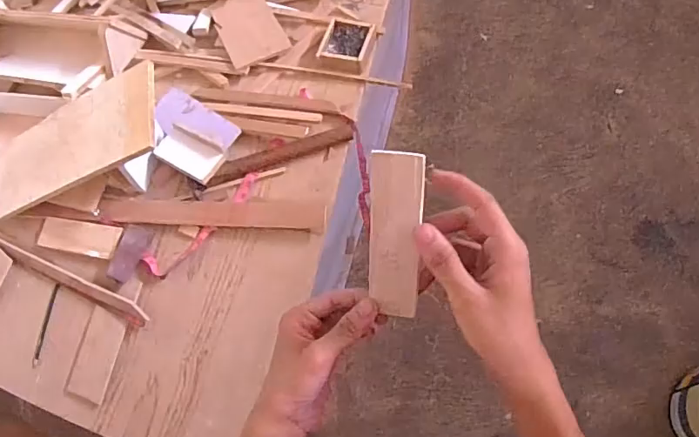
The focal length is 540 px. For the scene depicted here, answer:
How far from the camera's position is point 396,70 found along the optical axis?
1.963 metres

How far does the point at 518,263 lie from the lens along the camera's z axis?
36.5 cm

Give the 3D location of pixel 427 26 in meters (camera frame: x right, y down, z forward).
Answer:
(0.314, -0.780, 2.068)

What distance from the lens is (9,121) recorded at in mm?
979

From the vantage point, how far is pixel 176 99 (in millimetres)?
1017

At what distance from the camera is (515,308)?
1.182 feet

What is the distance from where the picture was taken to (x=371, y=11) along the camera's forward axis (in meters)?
1.096

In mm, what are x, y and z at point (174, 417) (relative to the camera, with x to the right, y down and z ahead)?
(-284, 324, 794)

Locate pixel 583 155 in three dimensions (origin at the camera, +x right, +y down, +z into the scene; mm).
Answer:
(829, -222, 1767)

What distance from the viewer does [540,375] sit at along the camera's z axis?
0.355m

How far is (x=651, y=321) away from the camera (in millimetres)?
1507

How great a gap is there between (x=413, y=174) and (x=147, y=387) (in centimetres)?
64.6

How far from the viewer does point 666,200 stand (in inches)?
65.16

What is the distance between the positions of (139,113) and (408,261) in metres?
0.616
